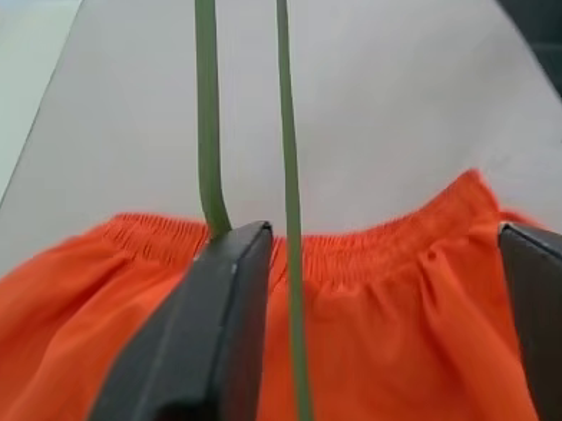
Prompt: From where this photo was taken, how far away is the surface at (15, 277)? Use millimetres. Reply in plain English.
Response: Approximately 282 mm.

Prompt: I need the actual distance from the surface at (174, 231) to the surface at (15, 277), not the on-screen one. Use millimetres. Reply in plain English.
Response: Around 77 mm.

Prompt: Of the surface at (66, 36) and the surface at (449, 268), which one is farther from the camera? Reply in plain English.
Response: The more distant is the surface at (66, 36).

